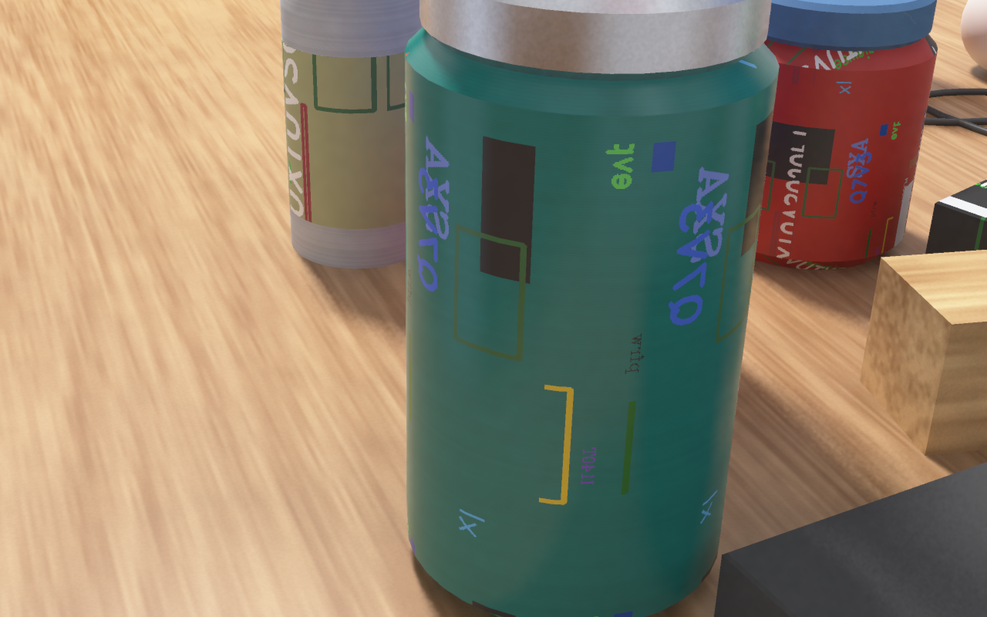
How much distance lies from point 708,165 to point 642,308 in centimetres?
3.1

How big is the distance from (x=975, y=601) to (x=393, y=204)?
24.3cm

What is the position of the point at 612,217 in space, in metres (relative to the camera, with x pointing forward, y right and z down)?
(0.258, 0.022, -0.017)

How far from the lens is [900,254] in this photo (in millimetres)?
496

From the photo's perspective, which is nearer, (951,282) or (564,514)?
(564,514)

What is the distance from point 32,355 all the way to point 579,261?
0.220 meters

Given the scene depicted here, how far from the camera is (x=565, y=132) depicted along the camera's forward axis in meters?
0.250

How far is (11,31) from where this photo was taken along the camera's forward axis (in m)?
0.713

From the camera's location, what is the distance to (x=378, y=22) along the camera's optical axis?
1.432 ft

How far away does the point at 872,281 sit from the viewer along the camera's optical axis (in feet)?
1.560

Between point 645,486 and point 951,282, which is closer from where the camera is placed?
point 645,486

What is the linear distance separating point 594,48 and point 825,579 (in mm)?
129

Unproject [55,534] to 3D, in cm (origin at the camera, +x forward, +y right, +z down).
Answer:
(33.8, -10.8, 5.6)

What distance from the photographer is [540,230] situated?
10.25 inches

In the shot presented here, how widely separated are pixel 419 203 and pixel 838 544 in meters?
0.123

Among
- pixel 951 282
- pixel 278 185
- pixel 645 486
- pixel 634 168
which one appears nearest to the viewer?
pixel 634 168

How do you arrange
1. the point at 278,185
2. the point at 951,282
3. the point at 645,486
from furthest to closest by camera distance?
the point at 278,185 > the point at 951,282 > the point at 645,486

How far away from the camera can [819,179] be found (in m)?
0.461

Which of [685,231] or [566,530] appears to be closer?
[685,231]

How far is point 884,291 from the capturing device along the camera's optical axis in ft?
1.297

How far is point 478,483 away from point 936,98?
0.442 metres

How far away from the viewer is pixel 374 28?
43.6 centimetres

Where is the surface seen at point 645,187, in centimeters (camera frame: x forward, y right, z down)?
(25.6, 2.8, -2.3)
